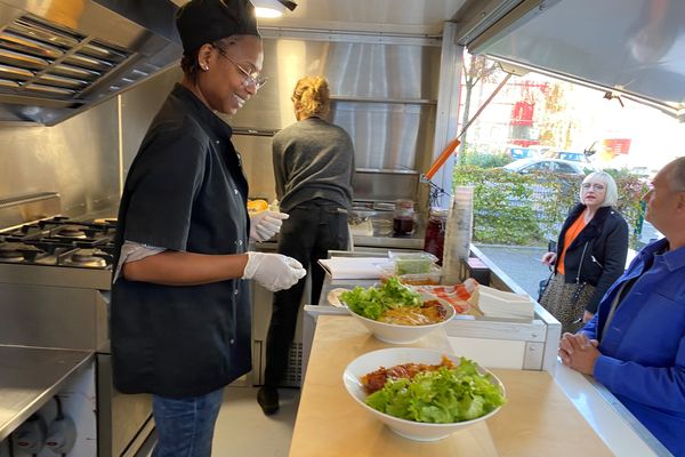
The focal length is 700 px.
Input: How long is the salad bowl seen at <401, 359>, as best you can tell?
(A) 0.9 feet
(B) 1.4 feet
Output: A
Input: Hey, how wide's the white latex glove seen at <273, 270>?
Output: 0.3 feet
Input: How far does the camera sit from the white latex glove seen at <273, 270>?
(A) 10.8 feet
(B) 2.8 feet
(C) 21.2 feet
(D) 5.5 feet
Output: D
Input: Ranking the white bowl of salad seen at <422, 391> and the salad bowl seen at <401, 359> by distance from the camera, which comes out farther?
(A) the salad bowl
(B) the white bowl of salad
Output: A
Input: Camera distance of the black trousers seen at <307, 250>?
(A) 4.9 feet
(B) 9.8 feet
Output: B
Input: Please tell me how long the white bowl of salad seen at <422, 391> is.
(A) 1.8 feet
(B) 3.5 feet
(C) 0.9 feet
Output: C
